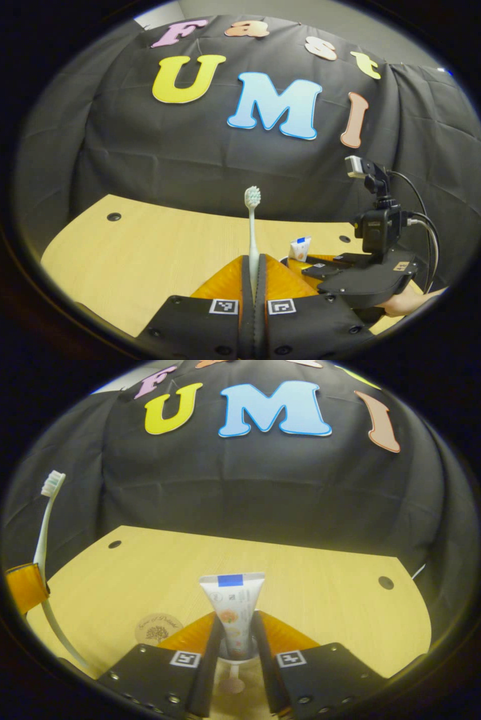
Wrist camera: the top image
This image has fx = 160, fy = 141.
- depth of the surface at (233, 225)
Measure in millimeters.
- 597 mm
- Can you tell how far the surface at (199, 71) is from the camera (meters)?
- 0.580 m
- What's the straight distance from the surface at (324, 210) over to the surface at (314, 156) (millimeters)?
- 347 mm
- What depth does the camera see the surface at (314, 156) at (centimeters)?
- 68.7 cm
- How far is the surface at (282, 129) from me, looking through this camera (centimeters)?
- 65.0 cm
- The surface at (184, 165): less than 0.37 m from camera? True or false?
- false
